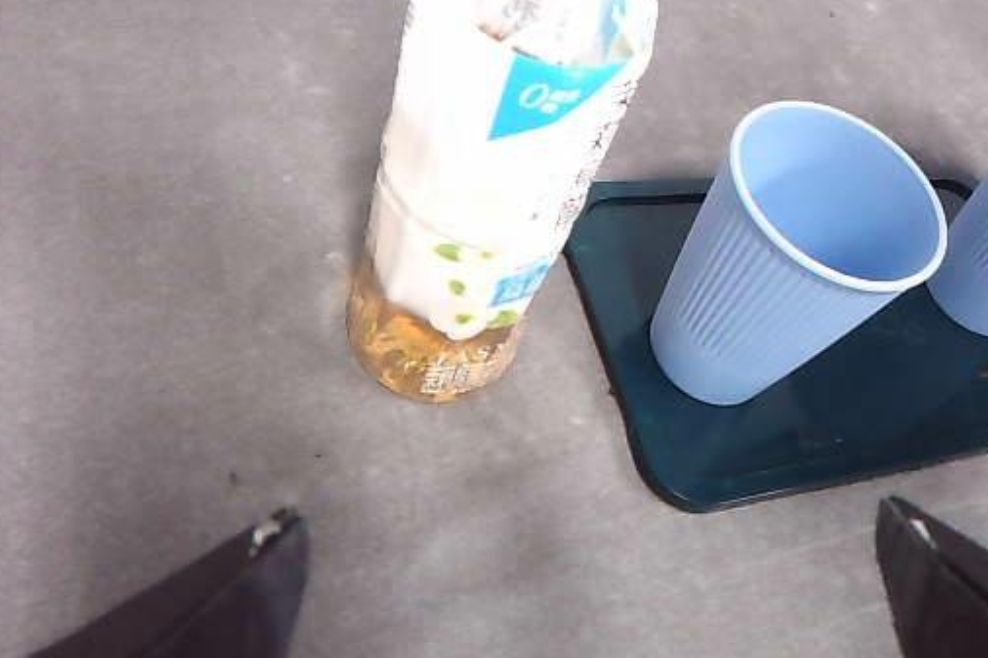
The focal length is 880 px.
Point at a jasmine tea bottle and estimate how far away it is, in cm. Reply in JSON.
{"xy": [504, 139], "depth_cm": 22.2}
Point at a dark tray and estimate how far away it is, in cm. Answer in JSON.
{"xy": [834, 434], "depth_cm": 38.1}
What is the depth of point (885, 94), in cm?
53.4
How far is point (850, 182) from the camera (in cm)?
33.8
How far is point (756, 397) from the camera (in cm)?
38.0
